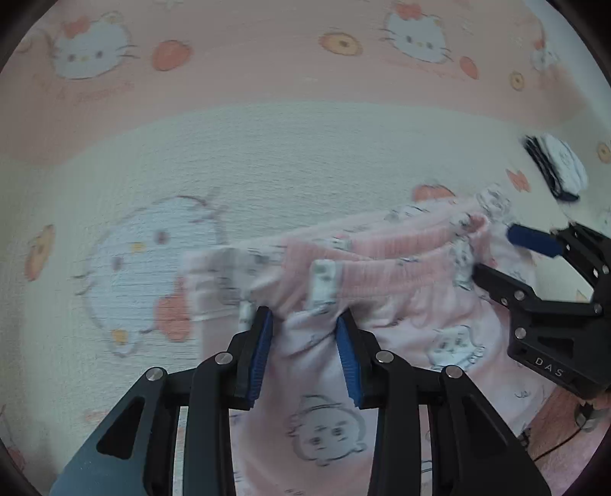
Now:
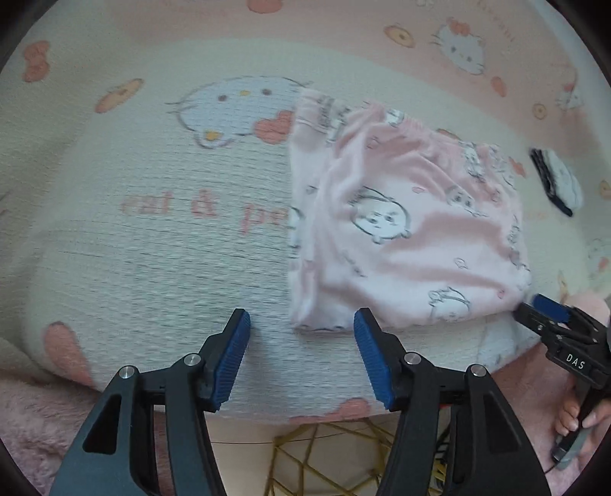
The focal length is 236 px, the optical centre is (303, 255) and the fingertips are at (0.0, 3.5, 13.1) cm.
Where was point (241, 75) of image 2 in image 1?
[132, 208]
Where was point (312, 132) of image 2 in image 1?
[217, 322]
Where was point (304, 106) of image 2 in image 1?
[195, 289]
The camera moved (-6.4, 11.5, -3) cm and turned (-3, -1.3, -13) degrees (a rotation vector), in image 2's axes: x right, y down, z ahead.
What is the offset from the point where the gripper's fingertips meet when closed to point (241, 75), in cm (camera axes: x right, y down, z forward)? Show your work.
In image 1: (132, 208)
Lens distortion: too large to triangulate
Estimated depth ≈ 18.9 cm
Right of the camera ≈ -6.7 cm
Down from the camera ≈ -19.2 cm
From the fingertips = (right, down, depth) - fingertips = (-6.7, -19.2, 18.9) - (0.0, 3.5, 13.1) = (-6.7, -22.7, 5.8) cm
Between the fingers? no
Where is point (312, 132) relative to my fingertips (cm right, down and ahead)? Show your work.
In image 1: (217, 322)
Lens distortion: too large to triangulate
Estimated depth ≈ 15.6 cm
Right of the camera ≈ 0.6 cm
Down from the camera ≈ -9.0 cm
From the fingertips = (right, down, depth) - fingertips = (0.6, -9.0, 15.6) - (0.0, 3.5, 13.1) = (0.6, -12.5, 2.5) cm
Between the fingers? no
